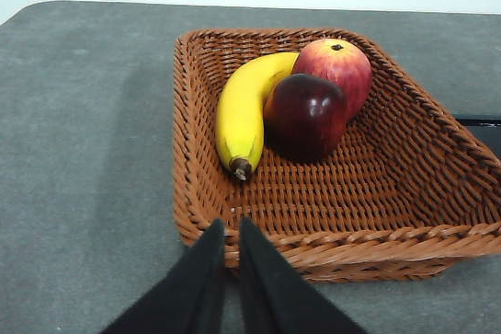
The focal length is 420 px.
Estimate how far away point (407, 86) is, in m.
0.342
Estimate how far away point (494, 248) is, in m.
0.203
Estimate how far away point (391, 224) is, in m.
0.285
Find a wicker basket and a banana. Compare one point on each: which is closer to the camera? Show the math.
Wicker basket: pixel (412, 198), depth ≈ 29.9 cm
Banana: pixel (246, 90), depth ≈ 34.9 cm
Depths: 29.9 < 34.9
Answer: wicker basket
